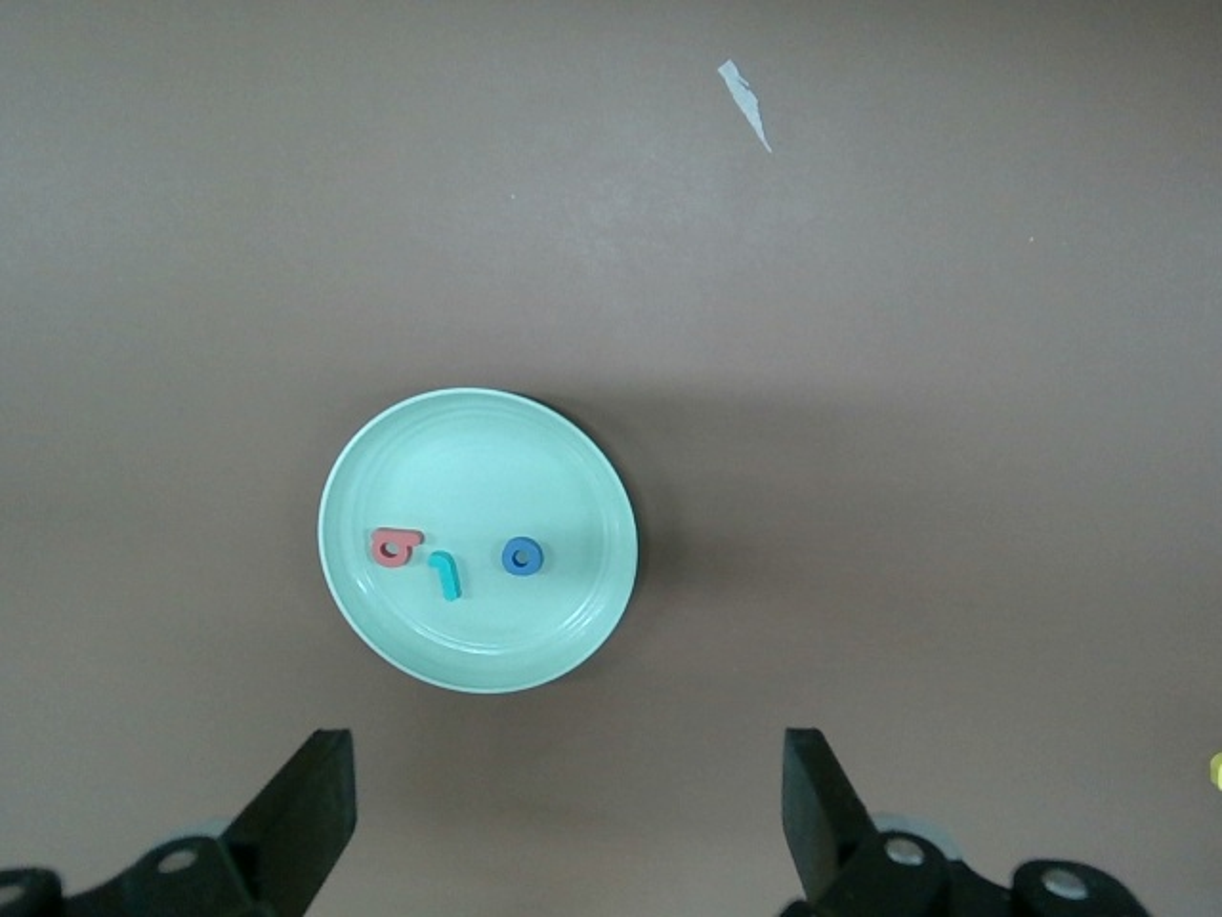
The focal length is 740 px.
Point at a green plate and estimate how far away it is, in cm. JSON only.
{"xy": [478, 469], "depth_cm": 46.7}
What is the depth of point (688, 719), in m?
0.503
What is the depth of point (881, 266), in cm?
43.2
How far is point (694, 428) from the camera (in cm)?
45.9
